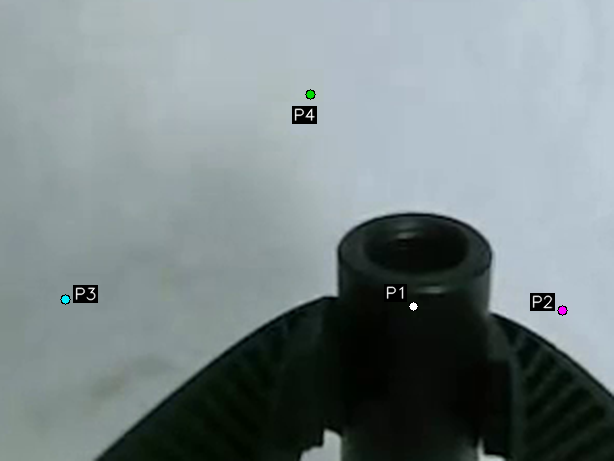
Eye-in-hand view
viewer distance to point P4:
19.0 cm
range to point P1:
11.9 cm
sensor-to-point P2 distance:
17.8 cm
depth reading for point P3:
20.0 cm
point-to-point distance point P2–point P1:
6.9 cm
